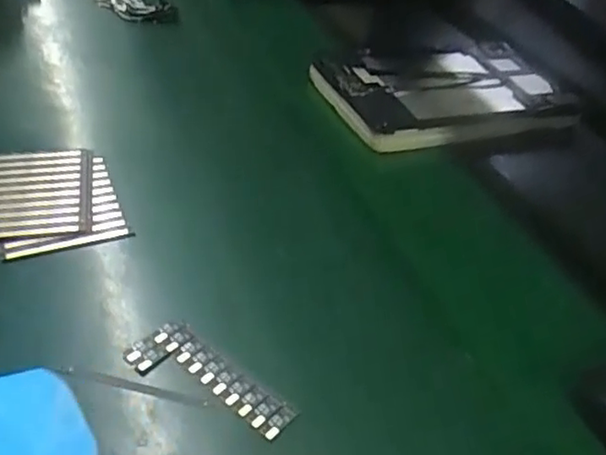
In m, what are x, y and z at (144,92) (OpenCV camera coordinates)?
(-0.213, -0.181, 0.849)

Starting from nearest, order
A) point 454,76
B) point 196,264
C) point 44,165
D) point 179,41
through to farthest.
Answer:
point 44,165, point 454,76, point 179,41, point 196,264

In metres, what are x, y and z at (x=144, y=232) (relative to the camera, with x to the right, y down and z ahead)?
(-0.264, 0.008, 1.059)

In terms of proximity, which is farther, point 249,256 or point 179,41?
point 249,256

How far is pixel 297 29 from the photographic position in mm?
981

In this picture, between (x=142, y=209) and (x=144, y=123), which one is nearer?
(x=144, y=123)

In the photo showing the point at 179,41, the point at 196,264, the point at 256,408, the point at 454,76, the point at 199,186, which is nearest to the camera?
the point at 256,408

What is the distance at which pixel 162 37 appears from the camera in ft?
2.485

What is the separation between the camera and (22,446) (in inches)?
8.53

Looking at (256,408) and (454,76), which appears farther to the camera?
(454,76)

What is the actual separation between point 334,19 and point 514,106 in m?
0.443

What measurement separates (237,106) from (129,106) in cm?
14.9

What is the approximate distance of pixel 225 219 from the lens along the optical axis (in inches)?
41.53

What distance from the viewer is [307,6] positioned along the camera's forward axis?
0.945 meters

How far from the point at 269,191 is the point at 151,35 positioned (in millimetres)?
350

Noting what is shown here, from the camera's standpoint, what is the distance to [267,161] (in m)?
0.991

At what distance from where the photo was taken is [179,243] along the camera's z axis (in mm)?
1080

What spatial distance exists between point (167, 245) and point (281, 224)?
201 millimetres

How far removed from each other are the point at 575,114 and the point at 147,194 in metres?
0.649

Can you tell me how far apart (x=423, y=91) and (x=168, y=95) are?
37.7cm

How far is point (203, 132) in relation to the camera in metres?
0.907

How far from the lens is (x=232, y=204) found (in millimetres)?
1038

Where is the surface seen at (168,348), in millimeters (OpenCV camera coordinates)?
(-79, 71, 371)
